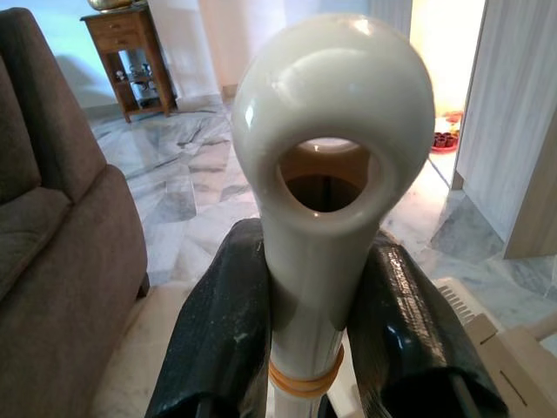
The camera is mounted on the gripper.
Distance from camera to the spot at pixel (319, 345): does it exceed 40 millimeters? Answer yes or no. yes
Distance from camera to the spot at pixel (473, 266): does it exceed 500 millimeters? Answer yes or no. yes
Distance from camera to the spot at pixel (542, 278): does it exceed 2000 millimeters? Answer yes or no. no
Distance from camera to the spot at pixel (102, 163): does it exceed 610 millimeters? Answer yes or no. yes
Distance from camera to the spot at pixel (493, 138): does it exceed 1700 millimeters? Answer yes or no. no
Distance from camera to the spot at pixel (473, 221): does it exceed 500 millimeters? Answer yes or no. yes
